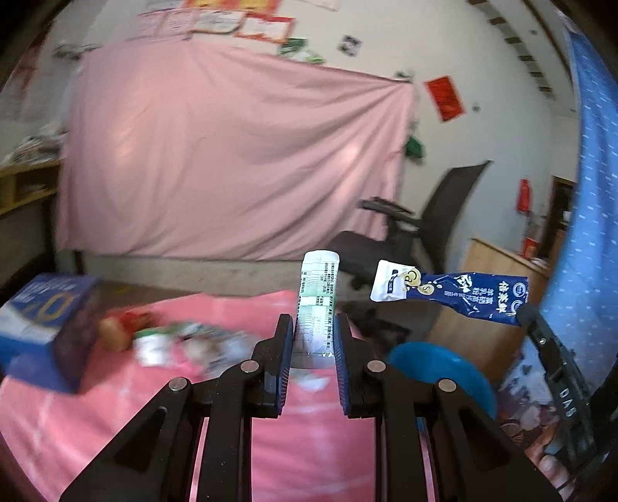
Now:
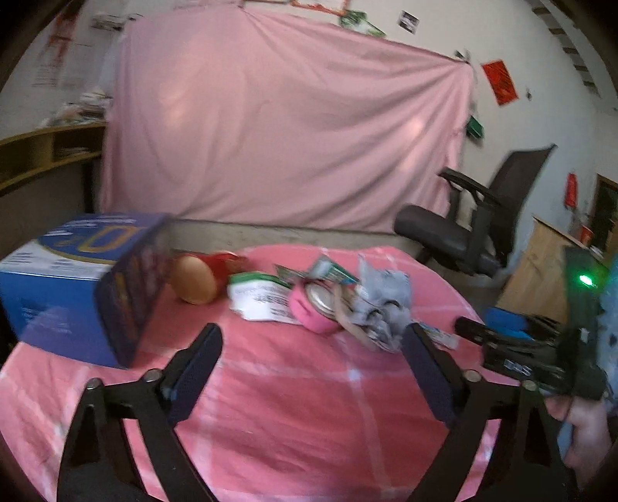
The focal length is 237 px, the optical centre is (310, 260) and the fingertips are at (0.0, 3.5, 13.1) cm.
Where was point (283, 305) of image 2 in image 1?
[171, 354]
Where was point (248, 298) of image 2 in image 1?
[145, 350]
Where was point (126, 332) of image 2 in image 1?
[73, 372]
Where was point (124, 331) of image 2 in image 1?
[71, 370]
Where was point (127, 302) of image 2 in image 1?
[71, 353]
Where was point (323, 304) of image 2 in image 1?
[196, 354]
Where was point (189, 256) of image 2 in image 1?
[107, 318]
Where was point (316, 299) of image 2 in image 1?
[191, 350]
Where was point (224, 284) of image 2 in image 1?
[131, 339]
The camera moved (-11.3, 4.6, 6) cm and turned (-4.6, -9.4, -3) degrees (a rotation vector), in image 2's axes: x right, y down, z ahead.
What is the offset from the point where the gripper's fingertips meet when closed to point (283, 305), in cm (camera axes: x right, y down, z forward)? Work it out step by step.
Match in image 1: (171, 354)
Lens distortion: too large to triangulate
Depth ≈ 21.0 cm
Right of the camera = (x - centre x) * depth / focal length = (283 - 310) * 21.0 / 237 = -2.4 cm
Down from the camera = (y - centre y) * depth / focal length = (305 - 260) * 21.0 / 237 = 4.0 cm
Offset = (right, down, depth) - fingertips = (-2.4, 4.0, 21.0) - (0.0, 3.5, 13.1) = (-2.4, 0.5, 7.9) cm
If I closed now, would that point be between the fingertips? no
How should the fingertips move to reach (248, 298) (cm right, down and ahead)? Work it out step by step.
Match in image 1: (145, 350)
Lens distortion: too large to triangulate
Depth ≈ 21.0 cm
Right of the camera ≈ -5.7 cm
Down from the camera ≈ 3.5 cm
Offset = (right, down, depth) - fingertips = (-5.7, 3.5, 21.0) - (0.0, 3.5, 13.1) = (-5.7, 0.0, 7.9) cm
If I closed now, would that point be between the fingertips? no
